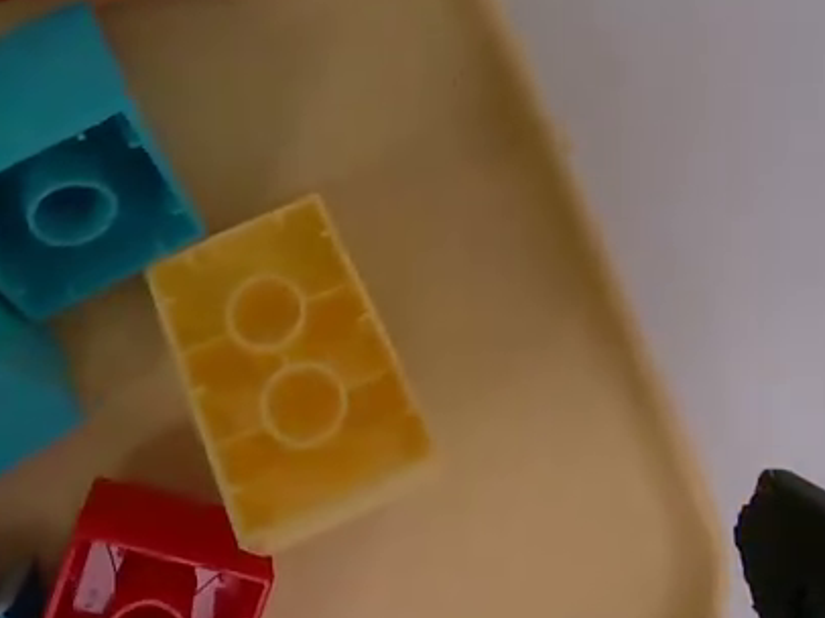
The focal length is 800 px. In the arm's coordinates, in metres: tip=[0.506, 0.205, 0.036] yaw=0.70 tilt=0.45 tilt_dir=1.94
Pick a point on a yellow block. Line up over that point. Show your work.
Yellow block: at (305, 411)
Going straight down, the gripper lands at: (334, 457)
Error right in the image ≈ -0.003 m
Error up in the image ≈ 0.005 m
Image right, in the arm's axes = (cos(yaw), sin(yaw)) = (cos(0.70), sin(0.70)) = (0.765, 0.644)
Image up, in the arm's axes = (-sin(yaw), cos(yaw)) = (-0.644, 0.765)
Move = error right × image right + error up × image up = -0.003 × (0.765, 0.644) + 0.005 × (-0.644, 0.765) = (-0.006, 0.002) m
Goal = tip + move = (0.506, 0.205) + (-0.006, 0.002) = (0.500, 0.207) m
Distance to move = √((-0.006)² + 0.002²) = 0.006 m
Lined up to begin with (within 0.02 m)? 0.006 < 0.02, so yes
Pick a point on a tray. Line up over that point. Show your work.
Tray: at (346, 66)
Going straight down, the gripper lands at: (334, 457)
Error right in the image ≈ 0.007 m
Error up in the image ≈ 0.061 m
Image right, in the arm's axes = (cos(yaw), sin(yaw)) = (cos(0.70), sin(0.70)) = (0.765, 0.644)
Image up, in the arm's axes = (-sin(yaw), cos(yaw)) = (-0.644, 0.765)
Move = error right × image right + error up × image up = 0.007 × (0.765, 0.644) + 0.061 × (-0.644, 0.765) = (-0.034, 0.051) m
Goal = tip + move = (0.506, 0.205) + (-0.034, 0.051) = (0.472, 0.256) m
Distance to move = √((-0.034)² + 0.051²) = 0.061 m
Lined up to begin with (within 0.02 m)? 0.061 ≥ 0.02, so no
